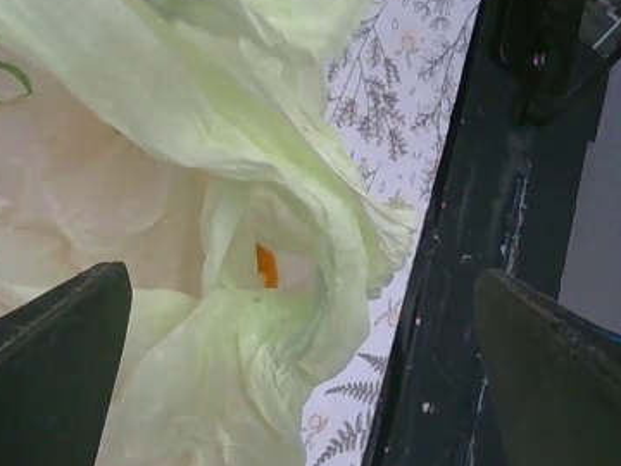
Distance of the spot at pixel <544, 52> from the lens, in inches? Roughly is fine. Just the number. 18
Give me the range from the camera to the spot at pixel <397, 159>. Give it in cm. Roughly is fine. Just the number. 39
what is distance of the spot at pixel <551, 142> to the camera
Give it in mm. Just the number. 462
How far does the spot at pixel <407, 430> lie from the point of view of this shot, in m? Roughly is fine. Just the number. 0.40
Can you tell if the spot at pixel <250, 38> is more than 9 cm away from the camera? Yes.
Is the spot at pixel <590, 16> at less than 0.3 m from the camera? No.
